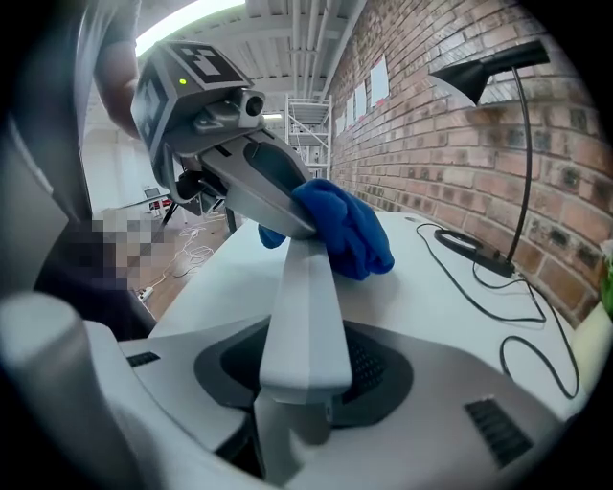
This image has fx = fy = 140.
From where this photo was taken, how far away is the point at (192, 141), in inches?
2.6
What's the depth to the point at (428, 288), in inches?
5.7
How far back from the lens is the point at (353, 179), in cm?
114.1
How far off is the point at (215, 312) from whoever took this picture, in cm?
11.5
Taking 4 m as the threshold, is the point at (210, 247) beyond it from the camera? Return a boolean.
False
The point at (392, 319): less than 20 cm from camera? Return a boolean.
True
